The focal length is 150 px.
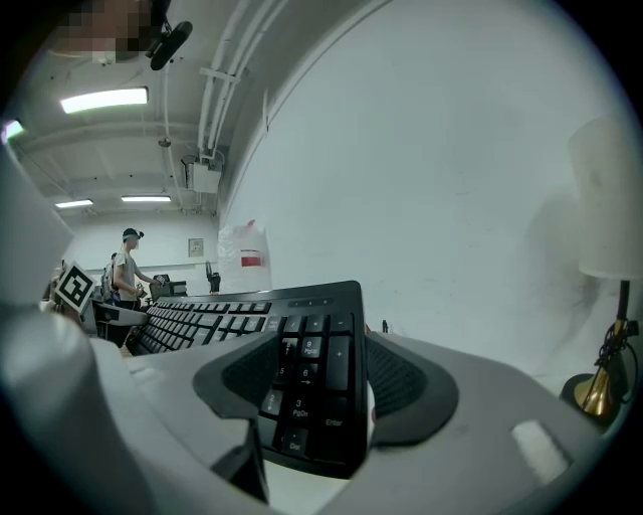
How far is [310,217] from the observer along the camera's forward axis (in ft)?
1.93

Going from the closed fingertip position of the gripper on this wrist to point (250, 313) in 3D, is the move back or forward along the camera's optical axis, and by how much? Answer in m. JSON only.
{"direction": "forward", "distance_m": 0.028}

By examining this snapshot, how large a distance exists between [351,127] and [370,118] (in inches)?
2.94

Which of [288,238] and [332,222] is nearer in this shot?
[332,222]

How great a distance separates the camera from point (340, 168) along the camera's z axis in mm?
460

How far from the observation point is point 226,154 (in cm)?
229.2

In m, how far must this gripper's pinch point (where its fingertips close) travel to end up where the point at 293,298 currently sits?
0.04

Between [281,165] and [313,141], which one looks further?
[281,165]

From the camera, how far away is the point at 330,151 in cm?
48.8

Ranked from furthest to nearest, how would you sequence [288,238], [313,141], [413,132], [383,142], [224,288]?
[224,288] > [288,238] > [313,141] > [383,142] > [413,132]

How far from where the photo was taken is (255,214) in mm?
1142

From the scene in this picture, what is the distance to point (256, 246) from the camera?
94.8cm

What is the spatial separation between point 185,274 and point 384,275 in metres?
5.26

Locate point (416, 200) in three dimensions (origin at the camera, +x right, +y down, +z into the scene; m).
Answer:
(0.210, -0.121, 0.296)

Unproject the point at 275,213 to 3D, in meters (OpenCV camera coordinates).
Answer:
(-0.270, -0.240, 0.842)

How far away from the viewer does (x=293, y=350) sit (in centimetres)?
10.3

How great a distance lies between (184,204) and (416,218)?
5.30 meters

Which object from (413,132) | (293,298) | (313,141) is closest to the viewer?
(293,298)

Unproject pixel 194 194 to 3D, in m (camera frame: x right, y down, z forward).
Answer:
(-3.354, -1.584, 3.124)

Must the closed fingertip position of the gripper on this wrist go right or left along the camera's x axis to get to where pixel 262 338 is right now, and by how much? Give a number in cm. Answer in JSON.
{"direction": "left", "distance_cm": 3.4}

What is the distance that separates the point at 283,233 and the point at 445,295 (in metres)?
0.71

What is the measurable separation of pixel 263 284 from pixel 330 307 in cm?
93.7

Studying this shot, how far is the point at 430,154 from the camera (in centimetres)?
25.6

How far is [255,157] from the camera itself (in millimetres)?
1187

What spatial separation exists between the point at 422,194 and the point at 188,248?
5371mm

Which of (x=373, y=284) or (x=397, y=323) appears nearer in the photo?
(x=397, y=323)

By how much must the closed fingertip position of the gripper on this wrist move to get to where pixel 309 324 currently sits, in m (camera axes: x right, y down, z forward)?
(-0.003, 0.002, 0.008)
